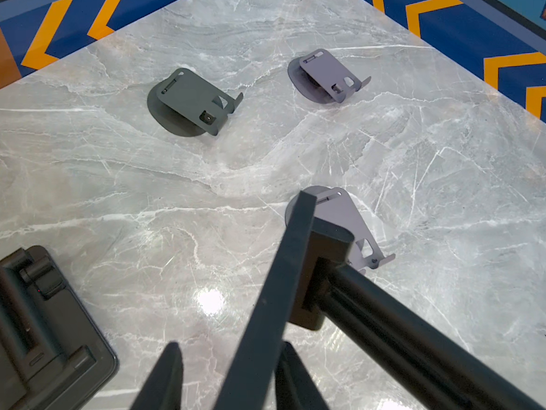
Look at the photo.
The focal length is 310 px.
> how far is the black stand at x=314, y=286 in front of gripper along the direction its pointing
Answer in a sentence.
Projected onto the approach axis, the distance from the fingertips to the black stand at x=314, y=286 comes to 46 millimeters.
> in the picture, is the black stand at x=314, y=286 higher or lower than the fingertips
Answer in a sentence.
The black stand at x=314, y=286 is higher in the picture.
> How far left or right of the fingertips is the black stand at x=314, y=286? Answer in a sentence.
The sideways correction needed to align the end effector with the black stand at x=314, y=286 is 40 millimeters right.
